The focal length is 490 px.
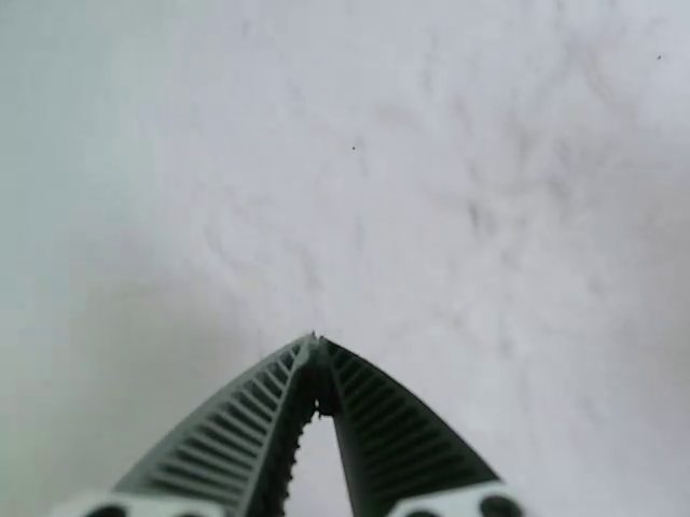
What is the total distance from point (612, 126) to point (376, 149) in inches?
3.98

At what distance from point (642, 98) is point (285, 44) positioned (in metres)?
0.17

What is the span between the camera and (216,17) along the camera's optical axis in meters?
0.27

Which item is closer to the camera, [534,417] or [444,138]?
[534,417]

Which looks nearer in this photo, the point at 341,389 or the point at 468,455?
the point at 468,455

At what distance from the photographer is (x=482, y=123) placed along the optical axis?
0.22 m

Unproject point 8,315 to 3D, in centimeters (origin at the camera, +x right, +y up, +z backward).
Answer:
(-18.7, -3.2, -26.9)

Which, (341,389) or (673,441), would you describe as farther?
(673,441)

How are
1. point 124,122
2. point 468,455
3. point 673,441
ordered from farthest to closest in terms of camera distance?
1. point 124,122
2. point 673,441
3. point 468,455

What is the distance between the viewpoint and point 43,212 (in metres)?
0.28

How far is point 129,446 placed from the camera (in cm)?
23.8

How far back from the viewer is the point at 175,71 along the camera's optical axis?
26.7 cm

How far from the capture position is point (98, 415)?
24.5 cm

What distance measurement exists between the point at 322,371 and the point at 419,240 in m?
0.11

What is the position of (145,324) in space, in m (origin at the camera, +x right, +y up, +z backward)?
(-0.102, -0.034, -0.247)

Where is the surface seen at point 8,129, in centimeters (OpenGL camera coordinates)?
(-20.3, 7.7, -29.2)

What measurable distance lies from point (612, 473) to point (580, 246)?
0.291ft

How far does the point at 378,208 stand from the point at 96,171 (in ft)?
0.53

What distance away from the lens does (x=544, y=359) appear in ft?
0.65

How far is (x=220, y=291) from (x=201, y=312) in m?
0.01

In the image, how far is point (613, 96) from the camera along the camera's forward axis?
0.21 meters

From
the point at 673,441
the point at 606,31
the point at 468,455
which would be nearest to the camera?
the point at 468,455

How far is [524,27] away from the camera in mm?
223
